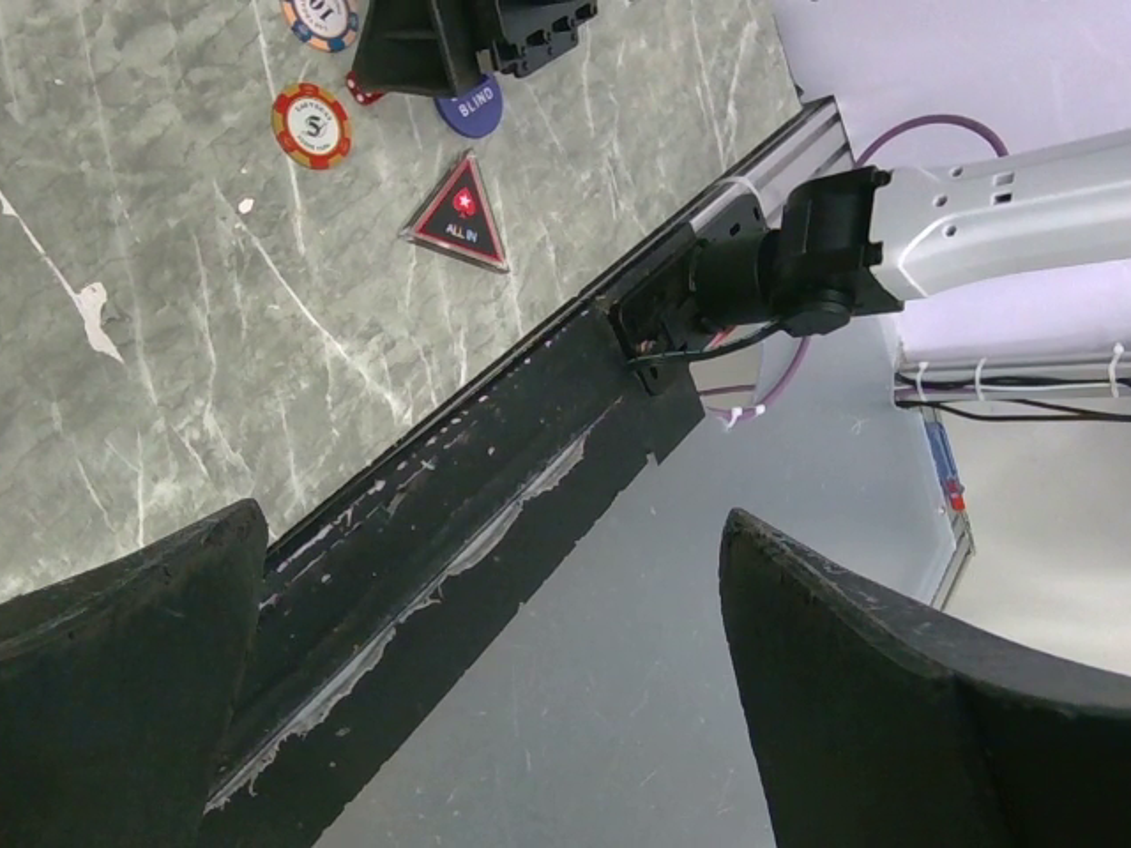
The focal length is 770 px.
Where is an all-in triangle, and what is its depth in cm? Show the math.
Location: (449, 228)
Edge pixels: (433, 191), (505, 248)
Size in pixels = sqrt((505 - 433)^2 + (248 - 191)^2) = 92 px
Physical size: about 5.3 cm
Depth = focal length * physical size / size in pixels = 770 * 5.3 / 92 = 44.4 cm
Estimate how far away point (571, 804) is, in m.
0.47
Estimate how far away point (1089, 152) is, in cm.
36.4
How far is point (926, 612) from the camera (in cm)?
9.4
